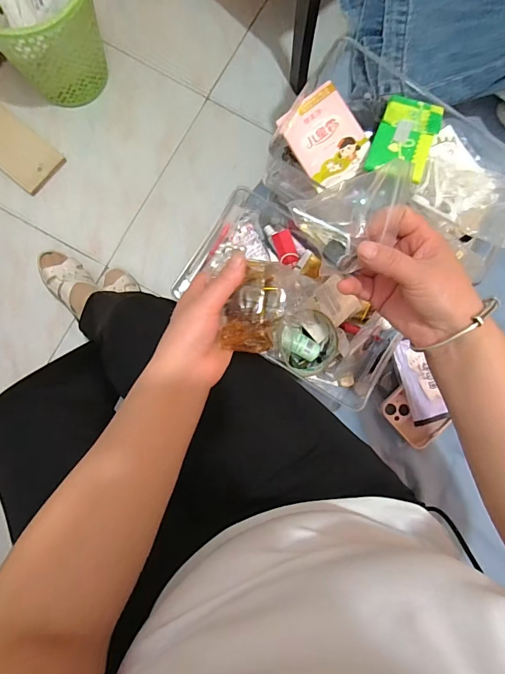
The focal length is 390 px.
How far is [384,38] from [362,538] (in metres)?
0.602

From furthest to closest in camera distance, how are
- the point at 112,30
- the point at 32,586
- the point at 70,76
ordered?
the point at 112,30, the point at 70,76, the point at 32,586

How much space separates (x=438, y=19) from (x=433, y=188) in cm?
32.0

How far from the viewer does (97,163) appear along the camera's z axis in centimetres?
97.5

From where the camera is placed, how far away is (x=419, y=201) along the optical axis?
0.376 meters

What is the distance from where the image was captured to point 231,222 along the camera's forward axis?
48.4cm

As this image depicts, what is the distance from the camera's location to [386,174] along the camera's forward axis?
0.952 feet

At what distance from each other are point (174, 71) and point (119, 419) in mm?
1034

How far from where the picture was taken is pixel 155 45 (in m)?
1.017

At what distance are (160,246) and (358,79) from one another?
566mm

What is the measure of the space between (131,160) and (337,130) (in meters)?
0.733

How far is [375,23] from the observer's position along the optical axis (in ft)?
1.726

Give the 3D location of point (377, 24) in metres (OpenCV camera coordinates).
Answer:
(0.167, -0.418, 0.526)

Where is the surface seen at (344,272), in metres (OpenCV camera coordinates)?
(0.074, -0.052, 0.315)

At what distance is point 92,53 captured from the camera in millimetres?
892

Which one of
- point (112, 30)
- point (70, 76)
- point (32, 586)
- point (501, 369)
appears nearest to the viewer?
point (32, 586)

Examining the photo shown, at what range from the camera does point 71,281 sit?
32.78 inches

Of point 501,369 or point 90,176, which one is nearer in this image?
point 501,369

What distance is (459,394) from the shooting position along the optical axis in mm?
311

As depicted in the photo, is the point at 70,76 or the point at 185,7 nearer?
the point at 70,76

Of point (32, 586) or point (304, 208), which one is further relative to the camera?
point (304, 208)

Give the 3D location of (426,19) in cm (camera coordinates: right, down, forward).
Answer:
(23.1, -42.2, 52.2)

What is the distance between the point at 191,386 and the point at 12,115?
41.36 inches
